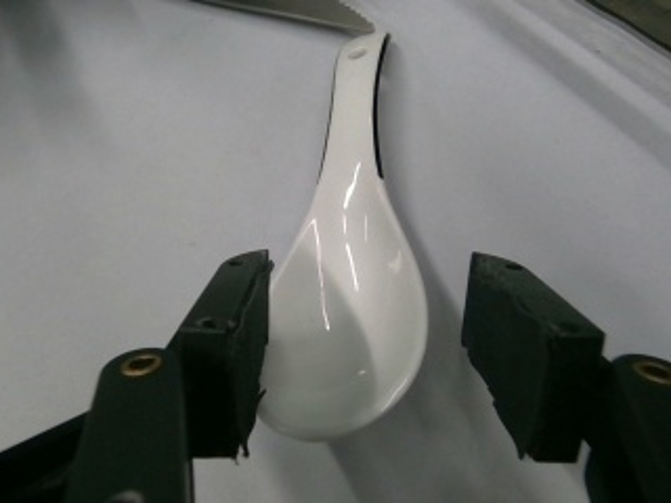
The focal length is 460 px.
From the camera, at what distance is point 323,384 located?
83 millimetres

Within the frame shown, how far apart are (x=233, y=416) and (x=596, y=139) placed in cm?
12.2

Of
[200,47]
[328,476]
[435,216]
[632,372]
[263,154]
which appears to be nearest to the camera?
[632,372]

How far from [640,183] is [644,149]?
0.011 m

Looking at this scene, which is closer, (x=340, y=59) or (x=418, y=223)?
(x=418, y=223)

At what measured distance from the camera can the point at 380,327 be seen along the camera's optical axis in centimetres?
9.0

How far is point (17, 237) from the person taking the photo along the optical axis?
152 mm

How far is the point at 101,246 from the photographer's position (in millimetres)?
144

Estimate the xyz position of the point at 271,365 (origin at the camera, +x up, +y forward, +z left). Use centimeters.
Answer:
(-2.2, 8.6, 1.2)

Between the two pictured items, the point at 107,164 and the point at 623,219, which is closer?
the point at 623,219

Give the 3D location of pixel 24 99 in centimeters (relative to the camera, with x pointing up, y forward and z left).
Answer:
(6.4, 18.6, 13.0)

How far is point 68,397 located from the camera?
12.3 centimetres

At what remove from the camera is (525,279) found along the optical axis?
3.20 inches

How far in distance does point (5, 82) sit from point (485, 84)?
198mm

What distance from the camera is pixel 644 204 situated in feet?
0.391

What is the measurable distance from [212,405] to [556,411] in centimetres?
5.0

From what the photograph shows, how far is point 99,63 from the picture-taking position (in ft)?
0.613

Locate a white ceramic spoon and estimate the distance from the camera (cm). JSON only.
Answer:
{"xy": [355, 304], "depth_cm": 9.3}
